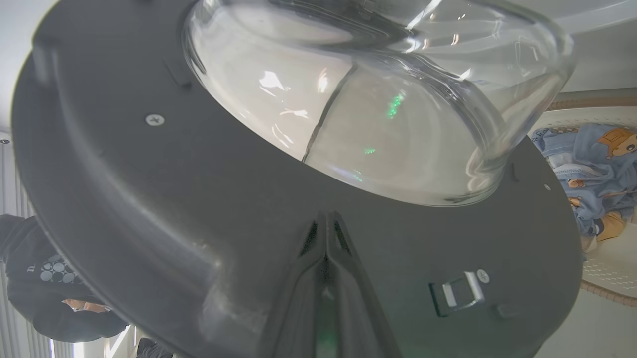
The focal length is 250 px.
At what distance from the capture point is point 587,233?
12.37 inches

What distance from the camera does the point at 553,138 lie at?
365mm

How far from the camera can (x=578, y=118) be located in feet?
1.108

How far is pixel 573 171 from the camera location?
12.76 inches

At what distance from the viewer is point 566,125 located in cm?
35.0

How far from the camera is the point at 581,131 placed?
328mm
